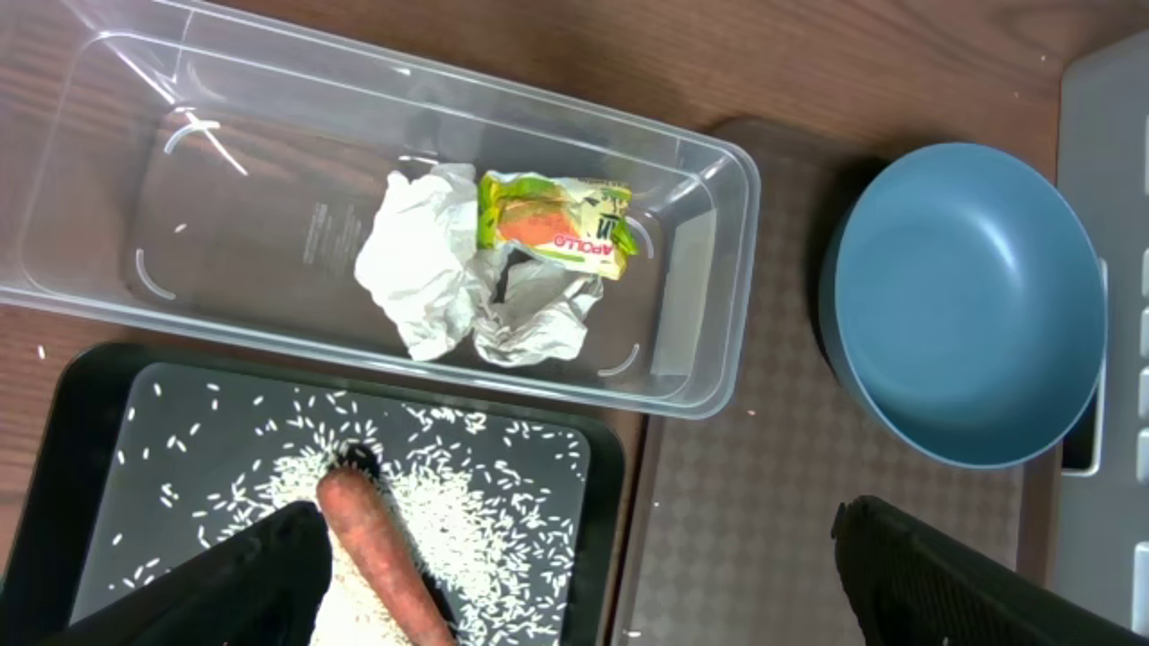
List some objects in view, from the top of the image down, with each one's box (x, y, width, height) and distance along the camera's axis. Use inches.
1. clear plastic container: [0, 0, 759, 418], 12.6 in
2. brown placemat: [612, 120, 410, 526], 14.2 in
3. blue bowl: [819, 144, 287, 324], 16.1 in
4. crumpled white tissue: [354, 163, 140, 198], 11.9 in
5. yellow snack wrapper: [478, 172, 159, 108], 11.8 in
6. crumpled white tissue: [474, 260, 129, 108], 12.0 in
7. black tray: [0, 345, 625, 299], 11.0 in
8. brown sausage: [318, 467, 138, 179], 11.5 in

